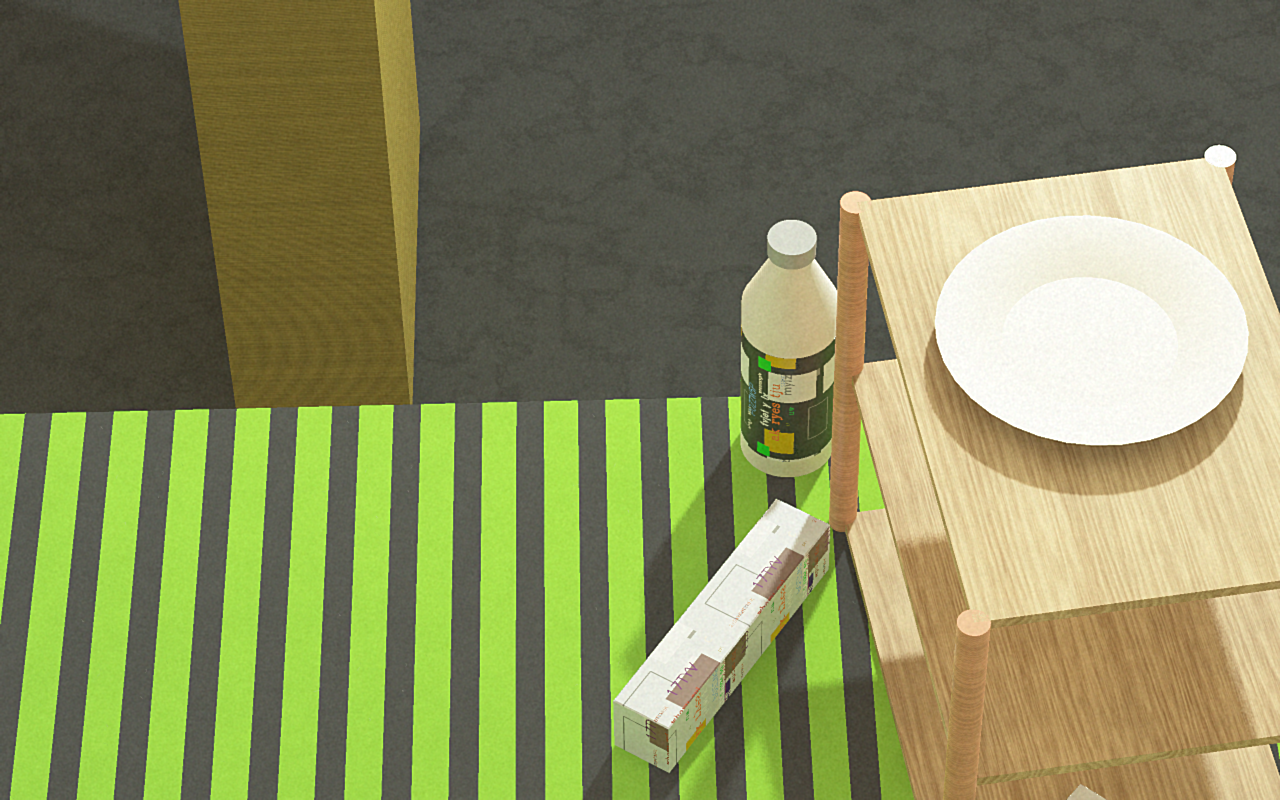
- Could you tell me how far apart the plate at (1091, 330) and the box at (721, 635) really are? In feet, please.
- Approximately 1 ft.
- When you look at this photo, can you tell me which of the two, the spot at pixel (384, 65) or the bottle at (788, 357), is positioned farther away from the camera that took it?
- The spot at pixel (384, 65).
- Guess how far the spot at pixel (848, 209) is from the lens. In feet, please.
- Approximately 7 ft.
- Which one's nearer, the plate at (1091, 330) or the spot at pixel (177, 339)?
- The plate at (1091, 330).
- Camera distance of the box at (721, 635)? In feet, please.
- Approximately 8 ft.
